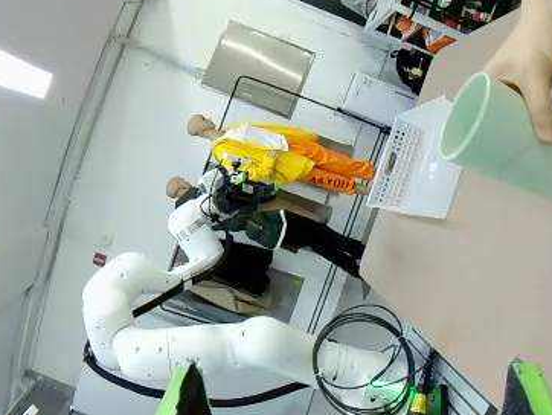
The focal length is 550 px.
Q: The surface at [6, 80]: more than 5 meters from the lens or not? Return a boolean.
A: False
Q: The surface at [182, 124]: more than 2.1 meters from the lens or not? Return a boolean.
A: True
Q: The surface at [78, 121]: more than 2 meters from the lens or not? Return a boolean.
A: True
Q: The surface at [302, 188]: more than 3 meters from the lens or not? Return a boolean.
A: True
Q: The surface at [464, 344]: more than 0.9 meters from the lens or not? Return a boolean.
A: False
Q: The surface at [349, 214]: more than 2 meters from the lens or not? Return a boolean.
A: True
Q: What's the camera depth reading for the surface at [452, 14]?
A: 3.05 meters
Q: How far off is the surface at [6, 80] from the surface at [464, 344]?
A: 2.83 meters
